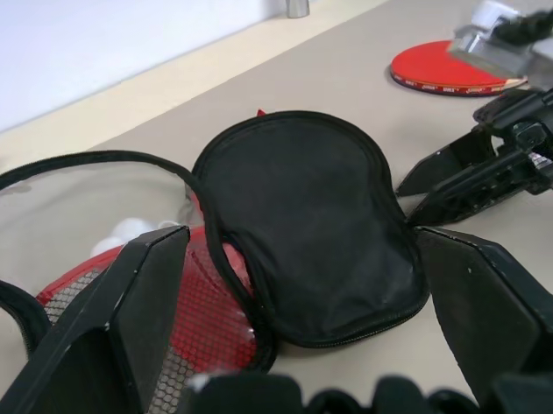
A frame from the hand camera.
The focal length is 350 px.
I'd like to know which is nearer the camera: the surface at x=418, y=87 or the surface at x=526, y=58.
The surface at x=526, y=58
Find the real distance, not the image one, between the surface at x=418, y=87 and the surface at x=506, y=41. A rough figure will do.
About 22 cm
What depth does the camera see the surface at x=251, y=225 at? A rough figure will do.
About 25 cm
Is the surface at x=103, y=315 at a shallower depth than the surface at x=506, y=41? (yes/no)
Yes
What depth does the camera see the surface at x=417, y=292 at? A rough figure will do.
About 21 cm
